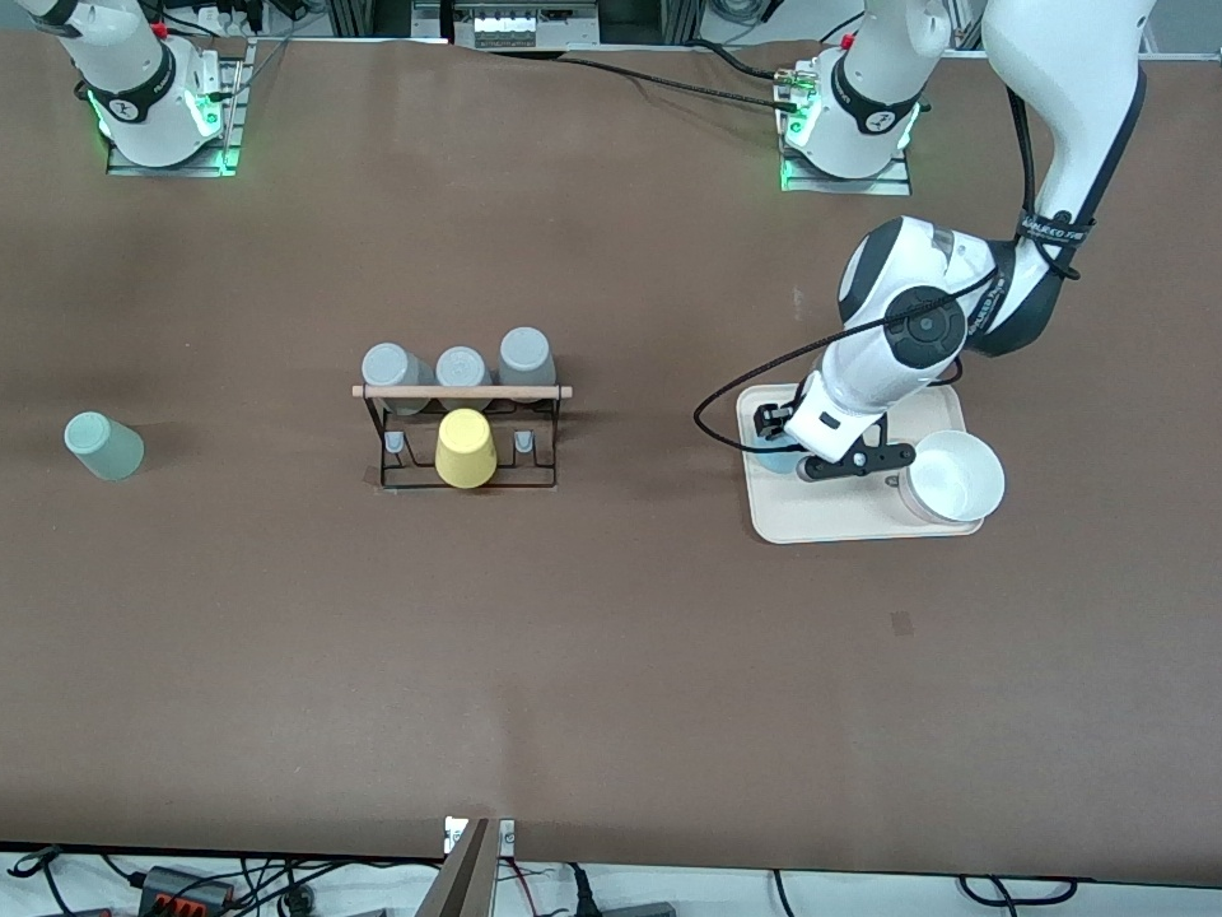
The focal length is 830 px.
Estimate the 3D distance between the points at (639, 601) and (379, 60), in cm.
93.8
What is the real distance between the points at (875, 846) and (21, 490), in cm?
115.6
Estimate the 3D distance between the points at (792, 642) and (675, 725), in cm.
18.3
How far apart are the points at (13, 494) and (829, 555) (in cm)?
107.6
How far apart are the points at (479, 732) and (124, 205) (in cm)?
92.9
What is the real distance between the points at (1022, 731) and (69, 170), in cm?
152.9
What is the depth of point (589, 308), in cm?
119.4
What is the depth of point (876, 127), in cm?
116.9
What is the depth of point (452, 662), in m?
1.034
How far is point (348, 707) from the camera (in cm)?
101.5
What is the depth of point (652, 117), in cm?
129.9
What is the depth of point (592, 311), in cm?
119.2
